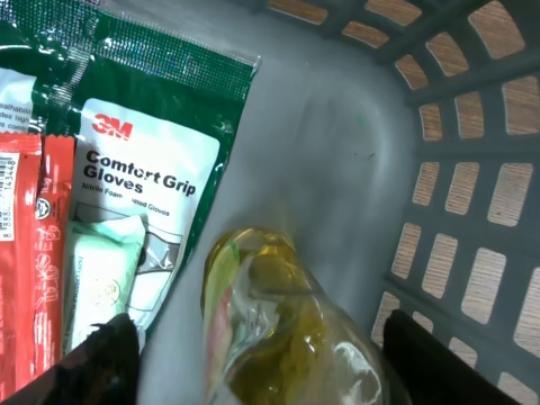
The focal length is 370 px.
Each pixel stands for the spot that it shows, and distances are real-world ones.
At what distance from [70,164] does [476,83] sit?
0.164 m

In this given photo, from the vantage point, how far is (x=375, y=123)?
190 mm

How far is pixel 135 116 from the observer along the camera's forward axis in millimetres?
161

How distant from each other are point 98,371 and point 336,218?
0.144 m

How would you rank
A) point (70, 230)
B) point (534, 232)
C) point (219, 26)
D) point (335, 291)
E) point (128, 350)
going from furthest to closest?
point (335, 291)
point (219, 26)
point (70, 230)
point (534, 232)
point (128, 350)

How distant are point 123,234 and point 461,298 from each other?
14.6 cm

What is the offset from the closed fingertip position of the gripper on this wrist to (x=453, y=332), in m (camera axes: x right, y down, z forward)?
(0.077, 0.020, 0.054)

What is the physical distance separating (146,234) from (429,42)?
0.146 metres

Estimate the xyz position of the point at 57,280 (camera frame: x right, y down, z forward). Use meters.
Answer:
(-0.082, 0.030, 0.140)

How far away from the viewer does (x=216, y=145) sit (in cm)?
17.4

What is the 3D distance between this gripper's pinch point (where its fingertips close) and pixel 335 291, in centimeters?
10.9

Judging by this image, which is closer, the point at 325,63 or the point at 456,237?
the point at 456,237

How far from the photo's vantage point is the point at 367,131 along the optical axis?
0.623 feet

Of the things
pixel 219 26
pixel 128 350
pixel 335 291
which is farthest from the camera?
pixel 335 291

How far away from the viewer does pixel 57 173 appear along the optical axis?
0.461 feet

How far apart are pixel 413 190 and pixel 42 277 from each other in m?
0.170

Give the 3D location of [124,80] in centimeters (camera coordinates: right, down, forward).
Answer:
(-6.4, -5.4, 16.0)

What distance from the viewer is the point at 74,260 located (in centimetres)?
14.8

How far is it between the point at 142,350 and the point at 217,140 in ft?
0.356

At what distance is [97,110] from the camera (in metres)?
0.156

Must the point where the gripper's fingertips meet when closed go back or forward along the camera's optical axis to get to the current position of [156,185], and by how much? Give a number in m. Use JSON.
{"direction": "forward", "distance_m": 0.067}

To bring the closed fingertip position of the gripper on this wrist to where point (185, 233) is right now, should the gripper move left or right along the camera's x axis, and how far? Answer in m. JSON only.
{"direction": "left", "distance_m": 0.039}

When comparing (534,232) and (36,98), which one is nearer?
(534,232)

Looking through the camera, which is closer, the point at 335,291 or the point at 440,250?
the point at 440,250

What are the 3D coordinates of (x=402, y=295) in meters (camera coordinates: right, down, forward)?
(0.065, 0.046, 0.179)

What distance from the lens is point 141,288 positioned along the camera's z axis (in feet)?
0.542

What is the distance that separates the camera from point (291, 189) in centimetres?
18.8
